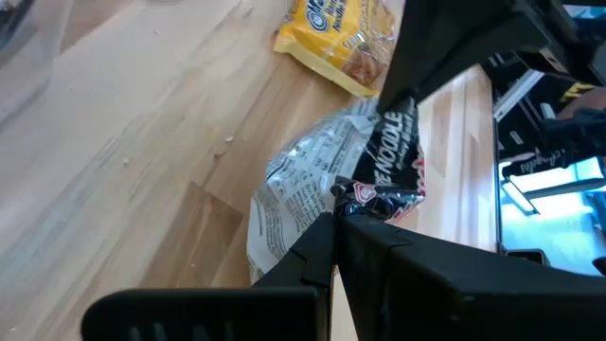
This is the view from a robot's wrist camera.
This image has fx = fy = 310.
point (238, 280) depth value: 18.4 cm
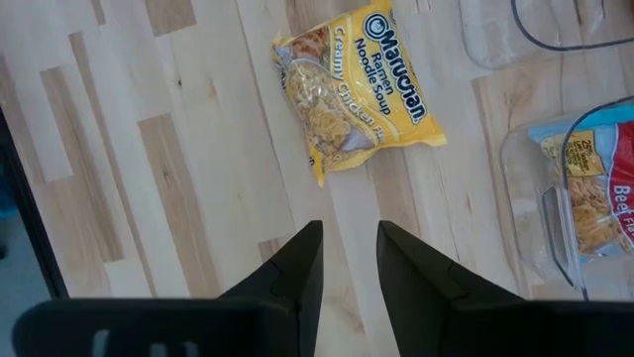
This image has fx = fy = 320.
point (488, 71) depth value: 30.0 cm
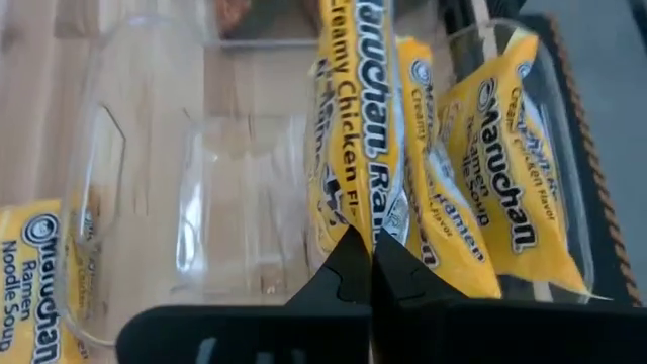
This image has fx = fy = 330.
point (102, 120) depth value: 27.5 cm
